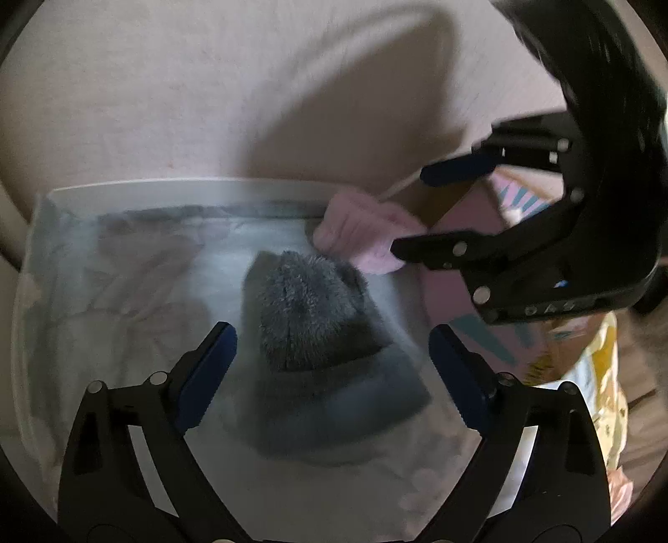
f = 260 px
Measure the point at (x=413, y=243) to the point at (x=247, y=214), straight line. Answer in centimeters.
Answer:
13.9 centimeters
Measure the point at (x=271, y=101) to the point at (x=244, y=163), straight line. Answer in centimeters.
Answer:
5.2 centimeters
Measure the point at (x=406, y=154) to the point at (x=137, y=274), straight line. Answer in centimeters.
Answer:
22.1 centimeters
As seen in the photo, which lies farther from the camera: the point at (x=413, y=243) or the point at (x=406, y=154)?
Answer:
the point at (x=406, y=154)
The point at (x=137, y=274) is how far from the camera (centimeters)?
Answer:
14.8 centimeters
